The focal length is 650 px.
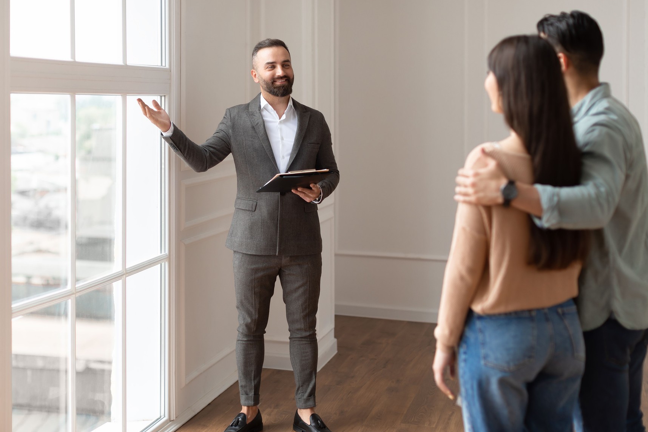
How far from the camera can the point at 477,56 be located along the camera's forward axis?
4.51m

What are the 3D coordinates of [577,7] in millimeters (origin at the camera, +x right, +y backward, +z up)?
(1685, -4327, 1384)

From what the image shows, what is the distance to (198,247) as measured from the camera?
122 inches

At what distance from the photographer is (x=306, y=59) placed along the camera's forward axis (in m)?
3.64

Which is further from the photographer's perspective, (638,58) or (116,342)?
(638,58)

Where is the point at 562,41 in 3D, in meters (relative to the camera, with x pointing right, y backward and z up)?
(0.57, -1.56, 0.42)

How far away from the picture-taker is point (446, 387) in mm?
1566

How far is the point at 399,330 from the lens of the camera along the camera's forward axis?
4586 millimetres

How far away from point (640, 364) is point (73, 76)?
6.37 feet

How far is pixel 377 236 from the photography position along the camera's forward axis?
4.90 metres

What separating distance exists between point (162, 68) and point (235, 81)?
2.32ft

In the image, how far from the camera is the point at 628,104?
4.27 metres

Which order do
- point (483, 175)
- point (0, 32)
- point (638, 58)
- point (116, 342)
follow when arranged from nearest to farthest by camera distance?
point (483, 175) → point (0, 32) → point (116, 342) → point (638, 58)

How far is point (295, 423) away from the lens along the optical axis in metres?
2.94

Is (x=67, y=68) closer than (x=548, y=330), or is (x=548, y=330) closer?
(x=548, y=330)

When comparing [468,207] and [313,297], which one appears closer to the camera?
[468,207]

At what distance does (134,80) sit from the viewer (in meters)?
2.55

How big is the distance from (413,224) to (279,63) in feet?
7.74

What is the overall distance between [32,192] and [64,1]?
0.64 m

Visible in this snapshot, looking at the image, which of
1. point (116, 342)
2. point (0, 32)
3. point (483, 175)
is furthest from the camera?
point (116, 342)

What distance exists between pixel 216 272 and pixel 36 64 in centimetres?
151

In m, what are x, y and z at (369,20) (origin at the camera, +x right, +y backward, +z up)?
(0.33, -4.72, 1.41)

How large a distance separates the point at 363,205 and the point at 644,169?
334cm
